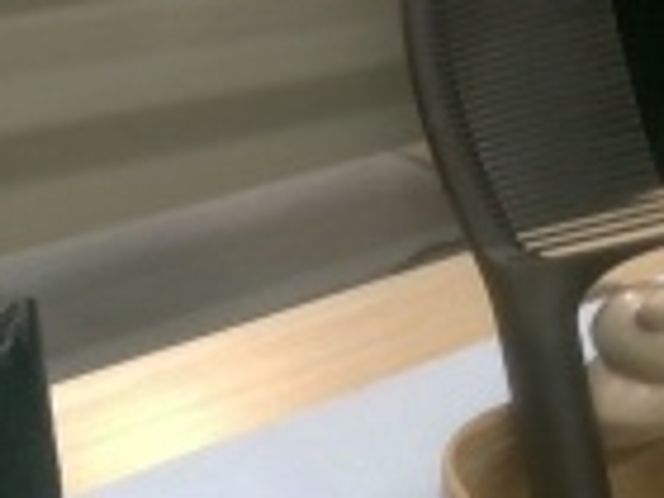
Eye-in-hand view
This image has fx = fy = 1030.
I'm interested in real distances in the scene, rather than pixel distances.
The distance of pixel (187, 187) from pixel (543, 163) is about 55 in.
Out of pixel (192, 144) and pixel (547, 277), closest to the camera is pixel (547, 277).
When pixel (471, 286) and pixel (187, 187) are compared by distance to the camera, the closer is pixel (471, 286).
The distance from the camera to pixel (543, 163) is 9 in.
